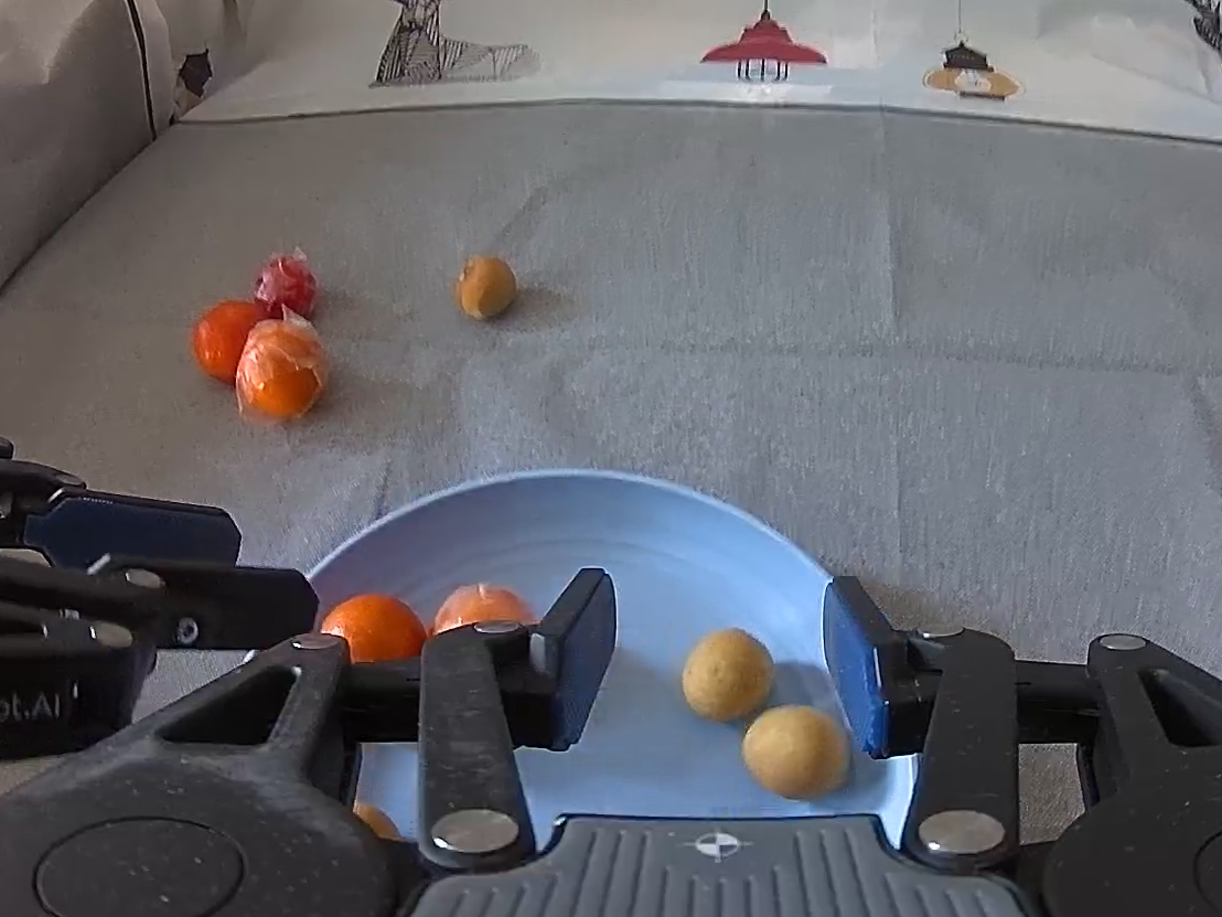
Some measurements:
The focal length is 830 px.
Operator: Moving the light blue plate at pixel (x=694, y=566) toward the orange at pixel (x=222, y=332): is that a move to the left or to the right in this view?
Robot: Left
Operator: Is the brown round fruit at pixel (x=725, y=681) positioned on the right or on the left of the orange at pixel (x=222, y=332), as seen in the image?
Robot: Right
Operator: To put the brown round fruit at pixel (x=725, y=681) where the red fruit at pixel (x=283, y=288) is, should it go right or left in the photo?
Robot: Left
